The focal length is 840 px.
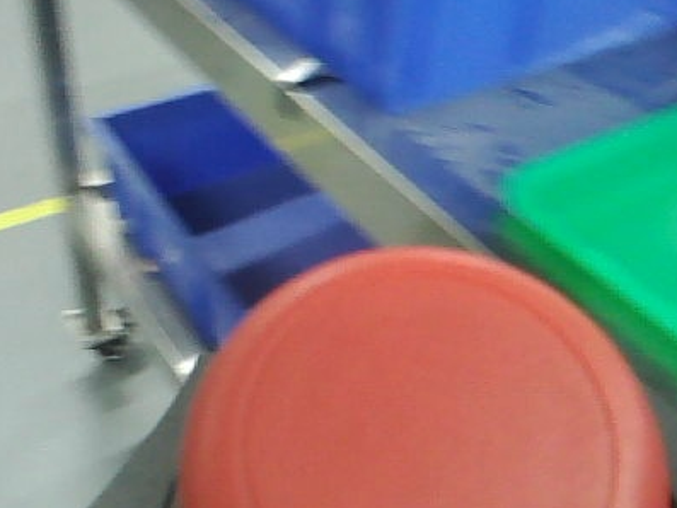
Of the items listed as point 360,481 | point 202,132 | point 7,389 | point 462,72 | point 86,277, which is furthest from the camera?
point 7,389

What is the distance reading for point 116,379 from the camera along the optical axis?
1.53m

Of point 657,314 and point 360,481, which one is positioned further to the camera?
point 657,314

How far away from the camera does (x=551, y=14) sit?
0.58 meters

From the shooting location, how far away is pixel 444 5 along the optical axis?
515 mm

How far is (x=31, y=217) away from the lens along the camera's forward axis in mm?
1869

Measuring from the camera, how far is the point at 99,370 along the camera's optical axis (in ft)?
5.06

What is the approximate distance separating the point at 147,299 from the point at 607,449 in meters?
1.08

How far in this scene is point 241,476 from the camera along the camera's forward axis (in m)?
0.07

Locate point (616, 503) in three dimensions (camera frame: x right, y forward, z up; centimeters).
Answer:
(2.3, 6.9, -2.0)

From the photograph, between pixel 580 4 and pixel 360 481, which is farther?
pixel 580 4

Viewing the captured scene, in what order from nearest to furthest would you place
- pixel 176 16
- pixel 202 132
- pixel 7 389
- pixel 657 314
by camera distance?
pixel 657 314 < pixel 176 16 < pixel 202 132 < pixel 7 389

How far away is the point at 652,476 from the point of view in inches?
2.83

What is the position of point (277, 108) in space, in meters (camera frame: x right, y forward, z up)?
(-0.042, 0.570, 0.099)

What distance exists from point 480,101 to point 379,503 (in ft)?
1.76

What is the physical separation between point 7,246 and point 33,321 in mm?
244

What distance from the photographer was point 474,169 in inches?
19.89

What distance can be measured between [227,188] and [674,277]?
90.7 centimetres

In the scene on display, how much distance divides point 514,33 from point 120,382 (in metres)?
1.14

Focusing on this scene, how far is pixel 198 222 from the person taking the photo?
120.6 cm

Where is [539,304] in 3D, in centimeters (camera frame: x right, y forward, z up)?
(2.0, 8.3, -0.5)

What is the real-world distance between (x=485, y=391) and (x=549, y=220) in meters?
0.36
